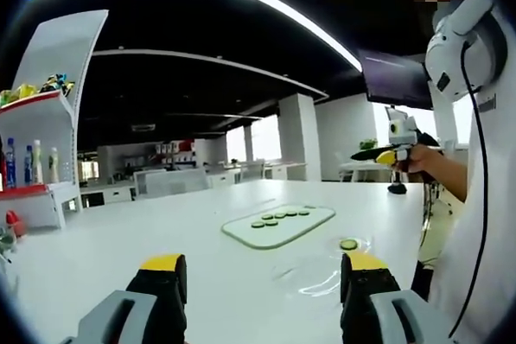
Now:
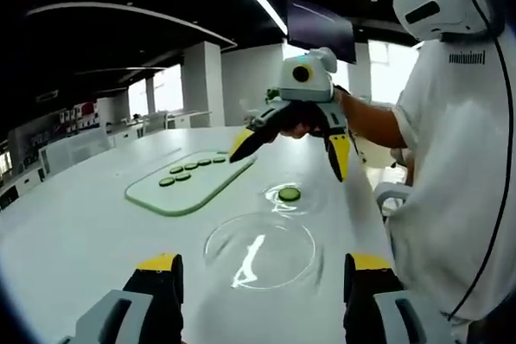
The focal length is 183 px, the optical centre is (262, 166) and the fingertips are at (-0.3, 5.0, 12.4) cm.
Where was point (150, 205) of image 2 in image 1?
[242, 239]
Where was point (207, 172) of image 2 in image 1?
[292, 221]
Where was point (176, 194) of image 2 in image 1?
[264, 234]
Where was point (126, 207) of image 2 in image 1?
[221, 239]
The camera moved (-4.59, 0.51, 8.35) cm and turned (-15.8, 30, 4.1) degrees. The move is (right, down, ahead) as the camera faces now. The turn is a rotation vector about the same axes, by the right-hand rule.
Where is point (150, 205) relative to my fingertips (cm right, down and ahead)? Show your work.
Same point in image 1: (242, 239)
Lens distortion: too large to triangulate
Estimated depth: about 24.5 cm
Right of the camera: about -17.6 cm
Down from the camera: about 6.1 cm
Offset = (right, down, depth) - fingertips = (-17.6, 6.1, 24.5) - (-0.3, 5.0, 12.4) = (-17.3, 1.1, 12.1) cm
Is that point where the fingertips would close? no
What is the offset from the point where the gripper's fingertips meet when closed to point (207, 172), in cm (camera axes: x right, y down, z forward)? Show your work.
Same point in image 1: (292, 221)
Lens distortion: too large to triangulate
Estimated depth: about 36.5 cm
Right of the camera: about -11.2 cm
Down from the camera: about 1.2 cm
Offset = (right, down, depth) - fingertips = (-11.2, 1.2, 36.5) - (-0.3, 5.0, 12.4) = (-10.9, -3.8, 24.1) cm
Is that point where the fingertips would close? no
